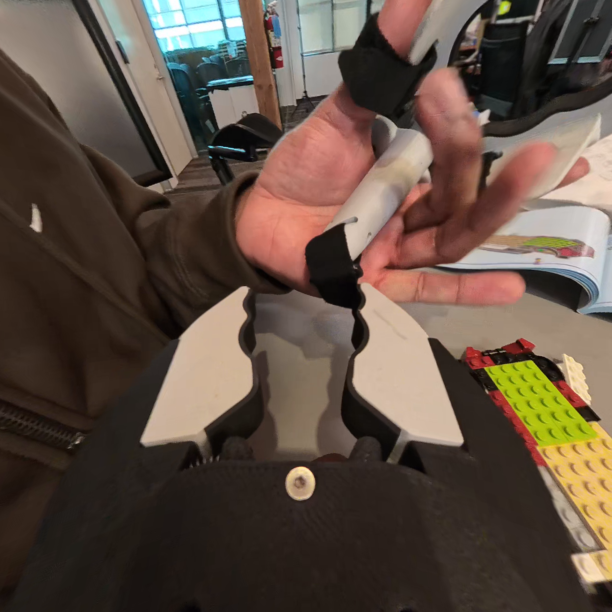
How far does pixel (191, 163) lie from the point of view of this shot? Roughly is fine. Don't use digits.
three hundred forty-eight centimetres
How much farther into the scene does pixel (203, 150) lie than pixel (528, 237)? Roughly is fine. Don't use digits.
three hundred sixty centimetres
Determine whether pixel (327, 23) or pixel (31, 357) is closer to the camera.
pixel (31, 357)
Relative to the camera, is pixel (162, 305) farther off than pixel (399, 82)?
yep
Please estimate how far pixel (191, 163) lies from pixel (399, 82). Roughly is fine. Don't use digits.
four hundred fifteen centimetres
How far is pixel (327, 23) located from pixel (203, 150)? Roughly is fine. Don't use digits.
three hundred twenty-two centimetres
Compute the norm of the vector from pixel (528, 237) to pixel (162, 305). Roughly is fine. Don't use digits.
thirty-six centimetres
